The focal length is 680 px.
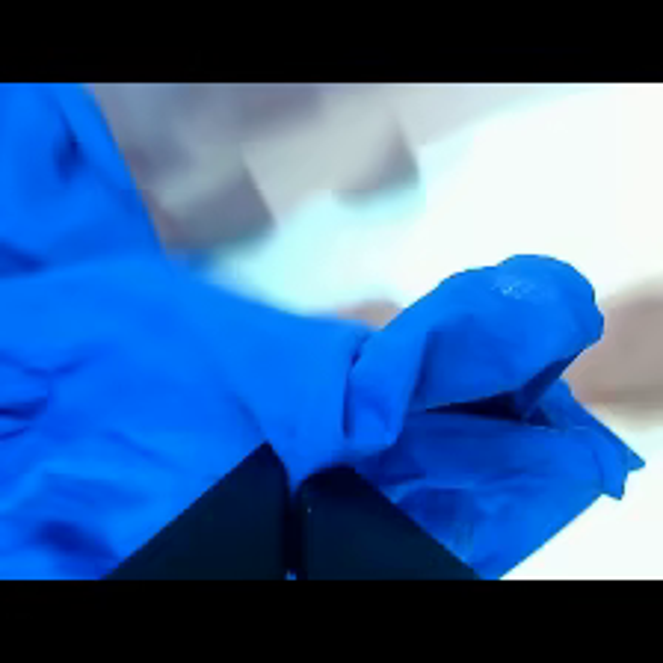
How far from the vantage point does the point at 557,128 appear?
39.6cm

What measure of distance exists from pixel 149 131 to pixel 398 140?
0.656 feet

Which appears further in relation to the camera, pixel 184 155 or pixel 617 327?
pixel 184 155

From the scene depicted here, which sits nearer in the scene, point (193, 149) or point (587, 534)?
point (587, 534)

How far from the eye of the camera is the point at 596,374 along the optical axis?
371mm

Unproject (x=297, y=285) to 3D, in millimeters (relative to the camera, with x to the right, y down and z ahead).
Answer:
(7, -54, 455)

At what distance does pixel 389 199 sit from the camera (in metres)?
0.435

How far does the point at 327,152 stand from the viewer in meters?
0.460

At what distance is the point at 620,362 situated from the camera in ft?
1.204

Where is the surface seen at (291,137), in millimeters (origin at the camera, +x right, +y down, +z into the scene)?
(3, -159, 473)

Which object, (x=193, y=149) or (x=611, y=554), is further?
(x=193, y=149)

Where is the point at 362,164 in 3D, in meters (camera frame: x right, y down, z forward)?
(0.049, -0.133, 0.447)

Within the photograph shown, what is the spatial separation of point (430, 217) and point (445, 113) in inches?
2.64

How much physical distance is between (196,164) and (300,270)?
0.407 feet

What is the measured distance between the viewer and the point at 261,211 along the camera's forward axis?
0.475 m

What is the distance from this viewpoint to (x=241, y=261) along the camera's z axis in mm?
477

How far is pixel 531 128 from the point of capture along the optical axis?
0.403 meters

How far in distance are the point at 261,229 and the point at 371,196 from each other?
8.0cm

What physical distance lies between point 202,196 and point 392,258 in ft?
0.512

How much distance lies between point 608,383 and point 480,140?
0.538 feet

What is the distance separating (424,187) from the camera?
42.6 cm
